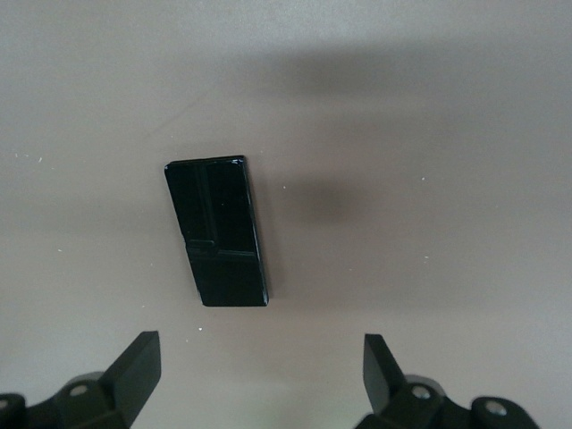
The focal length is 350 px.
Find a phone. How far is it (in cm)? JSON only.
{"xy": [216, 231], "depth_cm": 32.0}
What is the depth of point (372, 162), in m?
0.286
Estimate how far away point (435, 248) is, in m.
0.319
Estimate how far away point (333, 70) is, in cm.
25.6
